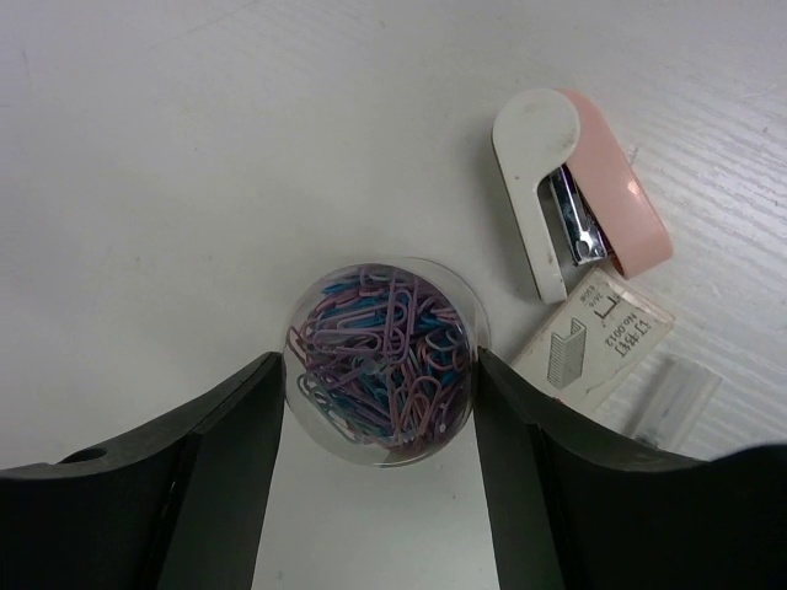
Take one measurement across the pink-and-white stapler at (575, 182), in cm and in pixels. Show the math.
Physical span ≈ 5.3 cm
Edge pixels: (545, 89), (601, 258)
Apparent span = √((601 - 545)² + (258 - 89)²) = 178 px
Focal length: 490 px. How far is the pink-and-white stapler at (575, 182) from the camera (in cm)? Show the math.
Depth = focal length · physical span / apparent span = 490 · 5.3 / 178 = 14.6 cm
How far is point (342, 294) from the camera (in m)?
0.134
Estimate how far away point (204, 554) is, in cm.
8.2
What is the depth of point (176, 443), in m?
0.080
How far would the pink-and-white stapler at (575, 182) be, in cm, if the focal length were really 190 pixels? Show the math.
Depth = focal length · physical span / apparent span = 190 · 5.3 / 178 = 5.7 cm
